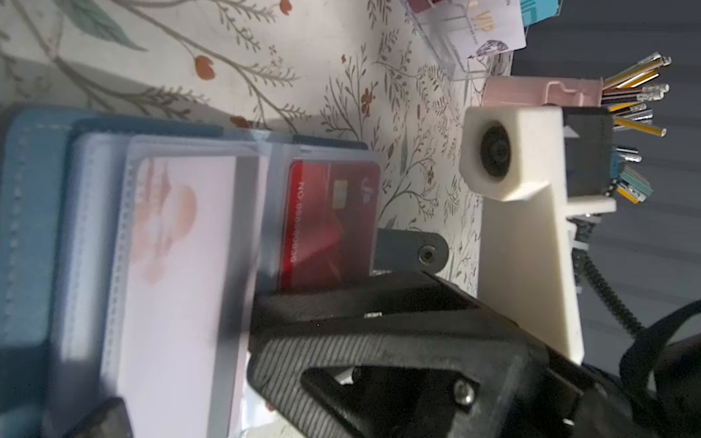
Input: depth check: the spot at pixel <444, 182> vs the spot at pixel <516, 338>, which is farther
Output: the spot at pixel <444, 182>
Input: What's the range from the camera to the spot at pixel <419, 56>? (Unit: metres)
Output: 0.286 m
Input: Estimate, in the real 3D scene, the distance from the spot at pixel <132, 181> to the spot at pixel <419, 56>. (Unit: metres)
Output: 0.230 m
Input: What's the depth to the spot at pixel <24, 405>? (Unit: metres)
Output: 0.090 m
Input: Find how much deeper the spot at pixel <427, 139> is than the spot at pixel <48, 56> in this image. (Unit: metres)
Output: 0.242 m
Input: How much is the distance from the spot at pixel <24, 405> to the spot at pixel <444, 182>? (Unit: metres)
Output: 0.342 m
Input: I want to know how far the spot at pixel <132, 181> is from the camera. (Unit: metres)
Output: 0.097 m
